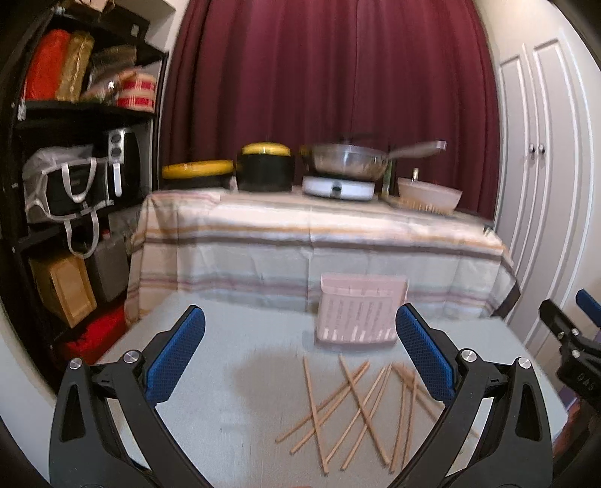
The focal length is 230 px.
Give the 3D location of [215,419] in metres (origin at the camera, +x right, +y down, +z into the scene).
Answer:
(-0.132, 0.275, 0.262)

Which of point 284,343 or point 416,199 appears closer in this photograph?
point 284,343

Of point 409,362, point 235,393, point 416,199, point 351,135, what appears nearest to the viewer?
point 235,393

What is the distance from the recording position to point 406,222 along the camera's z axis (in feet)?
2.01

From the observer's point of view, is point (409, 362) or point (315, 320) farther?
point (315, 320)

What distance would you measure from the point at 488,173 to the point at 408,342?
1136 millimetres

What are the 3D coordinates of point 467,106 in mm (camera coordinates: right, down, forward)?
(818, -665, 760)

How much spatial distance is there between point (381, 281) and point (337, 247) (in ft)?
0.57

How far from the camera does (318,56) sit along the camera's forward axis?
86.0 cm

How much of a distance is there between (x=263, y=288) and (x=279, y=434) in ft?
1.47

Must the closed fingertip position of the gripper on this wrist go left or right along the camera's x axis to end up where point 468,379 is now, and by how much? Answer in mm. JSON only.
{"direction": "right", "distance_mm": 58}

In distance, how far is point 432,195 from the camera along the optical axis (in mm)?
602

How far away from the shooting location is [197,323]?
0.10 m

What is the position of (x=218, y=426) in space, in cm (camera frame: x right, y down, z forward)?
(-12.4, 28.0, 25.2)

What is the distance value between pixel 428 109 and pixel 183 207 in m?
1.16

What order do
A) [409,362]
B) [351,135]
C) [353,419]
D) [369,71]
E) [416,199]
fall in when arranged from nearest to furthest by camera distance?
[353,419] < [409,362] < [416,199] < [351,135] < [369,71]

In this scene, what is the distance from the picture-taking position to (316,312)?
66.6 centimetres

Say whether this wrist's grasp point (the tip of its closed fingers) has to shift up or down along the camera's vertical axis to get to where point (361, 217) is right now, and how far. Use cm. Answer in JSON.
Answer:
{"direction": "up", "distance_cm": 10.3}

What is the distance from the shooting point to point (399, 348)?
0.44m

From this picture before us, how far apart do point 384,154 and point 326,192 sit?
0.704ft

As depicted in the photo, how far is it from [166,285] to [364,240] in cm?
65.6

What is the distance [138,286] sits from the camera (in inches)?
26.58

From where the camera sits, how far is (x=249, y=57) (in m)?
0.87

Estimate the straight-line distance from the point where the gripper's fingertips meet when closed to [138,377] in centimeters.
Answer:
9.4

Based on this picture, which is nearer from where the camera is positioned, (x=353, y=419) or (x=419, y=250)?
(x=353, y=419)

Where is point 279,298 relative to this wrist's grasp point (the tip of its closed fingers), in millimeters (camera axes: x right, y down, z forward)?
(-62, 131, 542)

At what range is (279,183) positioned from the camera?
0.78m
